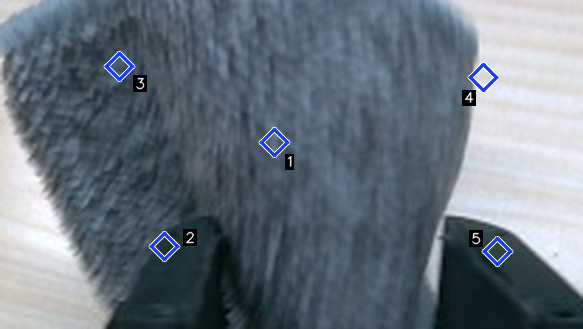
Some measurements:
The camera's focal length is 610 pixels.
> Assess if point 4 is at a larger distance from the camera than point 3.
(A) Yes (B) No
(A) Yes
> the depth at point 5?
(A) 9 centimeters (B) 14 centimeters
(A) 9 centimeters
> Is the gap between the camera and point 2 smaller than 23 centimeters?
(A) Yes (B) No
(A) Yes
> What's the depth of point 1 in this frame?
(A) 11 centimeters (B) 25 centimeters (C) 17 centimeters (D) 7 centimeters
(A) 11 centimeters
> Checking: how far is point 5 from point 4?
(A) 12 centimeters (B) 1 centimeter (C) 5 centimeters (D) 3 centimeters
(A) 12 centimeters
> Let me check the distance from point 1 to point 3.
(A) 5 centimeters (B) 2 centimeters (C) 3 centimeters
(C) 3 centimeters
